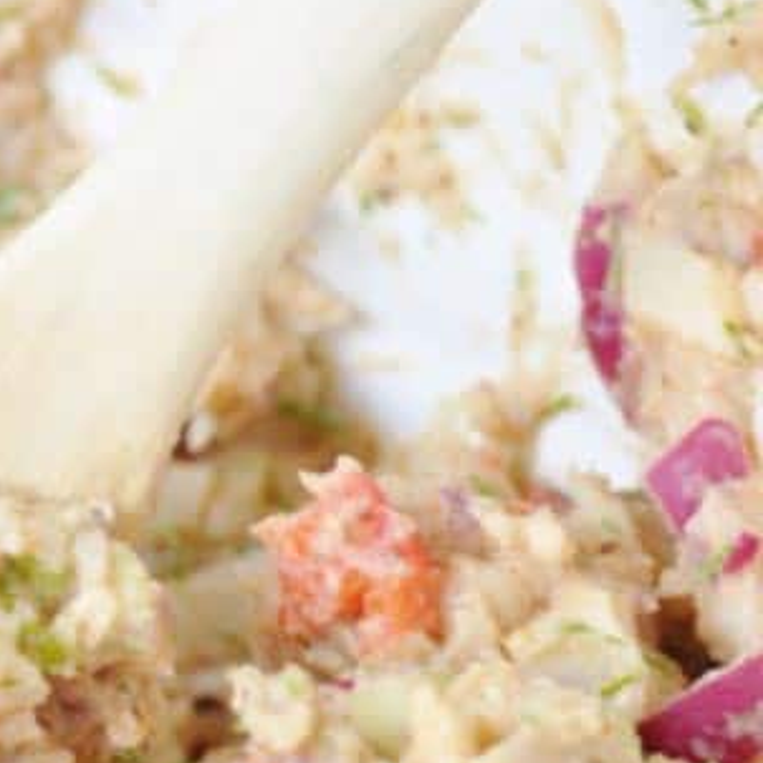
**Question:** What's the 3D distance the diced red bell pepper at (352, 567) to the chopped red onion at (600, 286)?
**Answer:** Measured point to point, the diced red bell pepper at (352, 567) and the chopped red onion at (600, 286) are 40 millimeters apart.

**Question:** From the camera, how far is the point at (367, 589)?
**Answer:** The point at (367, 589) sits 437 millimeters from the camera.

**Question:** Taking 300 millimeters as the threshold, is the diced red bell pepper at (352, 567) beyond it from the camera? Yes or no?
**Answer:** Yes

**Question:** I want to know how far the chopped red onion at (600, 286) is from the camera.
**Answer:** The estimated depth of the chopped red onion at (600, 286) from the camera is 462 millimeters.

